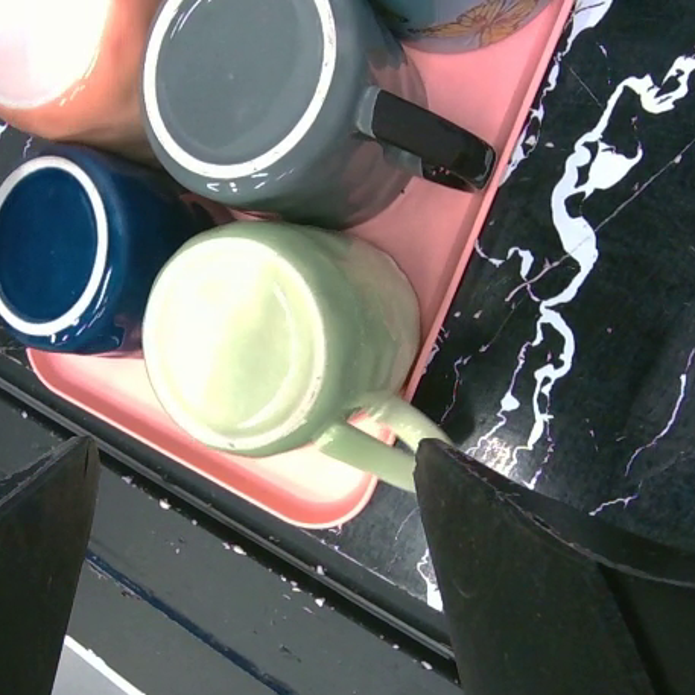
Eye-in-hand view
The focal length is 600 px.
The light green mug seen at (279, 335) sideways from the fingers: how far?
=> Roughly 8 millimeters to the right for the light green mug seen at (279, 335).
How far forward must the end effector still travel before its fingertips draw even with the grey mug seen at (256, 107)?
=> Around 105 millimeters to go.
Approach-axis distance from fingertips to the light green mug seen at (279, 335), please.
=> 51 millimeters.
